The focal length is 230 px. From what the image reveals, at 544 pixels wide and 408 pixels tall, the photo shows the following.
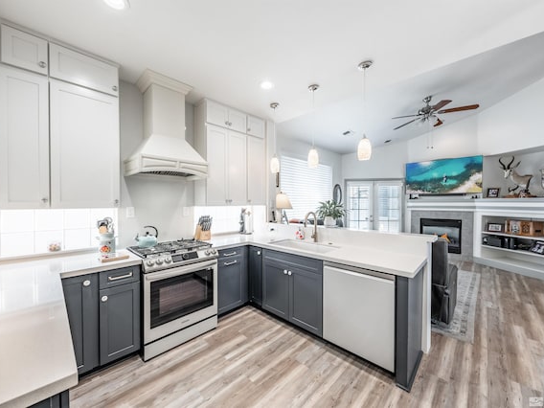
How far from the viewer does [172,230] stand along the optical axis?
2961 mm

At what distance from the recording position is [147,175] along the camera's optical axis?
2.68 metres

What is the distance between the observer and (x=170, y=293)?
2.22 meters

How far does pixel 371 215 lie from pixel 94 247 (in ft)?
21.7

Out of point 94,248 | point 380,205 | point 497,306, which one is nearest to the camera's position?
point 94,248

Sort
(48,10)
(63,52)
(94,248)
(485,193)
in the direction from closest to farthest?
(48,10) → (63,52) → (94,248) → (485,193)

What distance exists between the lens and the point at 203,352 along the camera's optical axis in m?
2.18

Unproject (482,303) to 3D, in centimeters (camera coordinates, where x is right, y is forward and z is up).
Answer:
(293, 340, -139)

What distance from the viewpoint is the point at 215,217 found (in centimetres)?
350

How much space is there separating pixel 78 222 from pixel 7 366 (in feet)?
6.61

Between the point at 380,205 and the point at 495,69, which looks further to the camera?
the point at 380,205

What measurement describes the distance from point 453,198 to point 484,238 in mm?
1029

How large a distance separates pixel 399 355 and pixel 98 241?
2.94 meters

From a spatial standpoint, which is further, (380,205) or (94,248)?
(380,205)

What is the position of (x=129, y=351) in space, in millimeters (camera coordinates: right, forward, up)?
(-1267, 2009, -1314)

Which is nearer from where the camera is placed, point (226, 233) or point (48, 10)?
point (48, 10)

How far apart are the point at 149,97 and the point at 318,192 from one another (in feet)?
14.7

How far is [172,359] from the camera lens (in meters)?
2.08

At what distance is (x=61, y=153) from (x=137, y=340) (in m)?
1.79

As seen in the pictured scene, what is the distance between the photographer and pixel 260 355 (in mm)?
2175

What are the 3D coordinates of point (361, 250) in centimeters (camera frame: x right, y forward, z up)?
(96, 255, -50)

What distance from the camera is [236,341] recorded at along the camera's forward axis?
7.79ft

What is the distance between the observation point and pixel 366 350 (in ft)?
6.68
